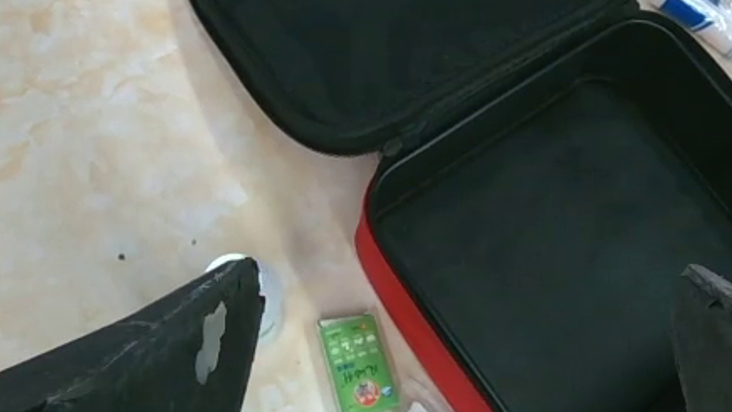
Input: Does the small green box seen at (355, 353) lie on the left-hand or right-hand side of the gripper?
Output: left
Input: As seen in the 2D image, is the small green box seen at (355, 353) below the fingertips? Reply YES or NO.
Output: YES.
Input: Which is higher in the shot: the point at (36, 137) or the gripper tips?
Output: The point at (36, 137).
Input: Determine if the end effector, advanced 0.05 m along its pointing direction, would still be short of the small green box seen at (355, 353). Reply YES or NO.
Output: YES.
